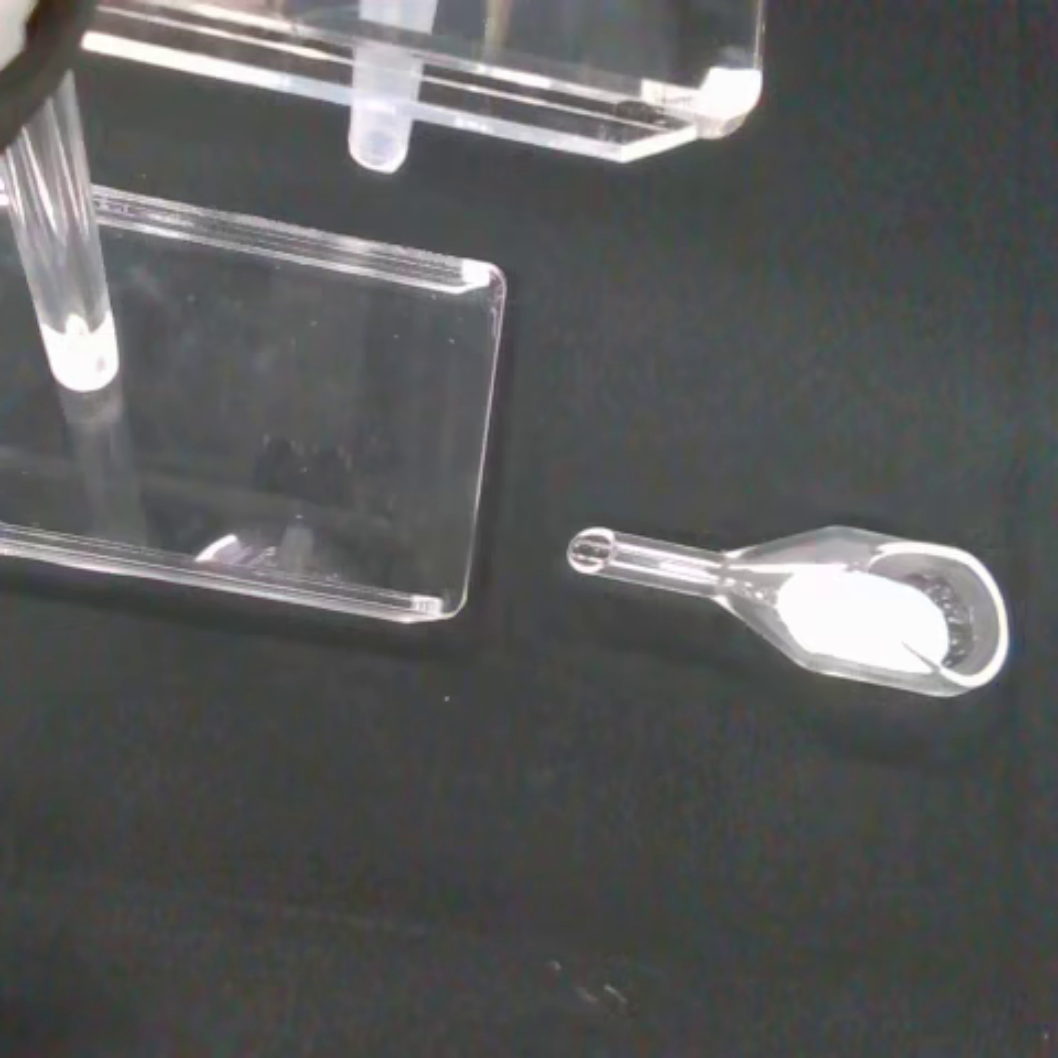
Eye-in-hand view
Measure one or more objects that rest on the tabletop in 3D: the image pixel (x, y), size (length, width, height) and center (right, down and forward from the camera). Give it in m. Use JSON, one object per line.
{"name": "clear glass weighing funnel", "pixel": [847, 602], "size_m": [0.105, 0.032, 0.018], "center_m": [0.063, 0.016, 0.336]}

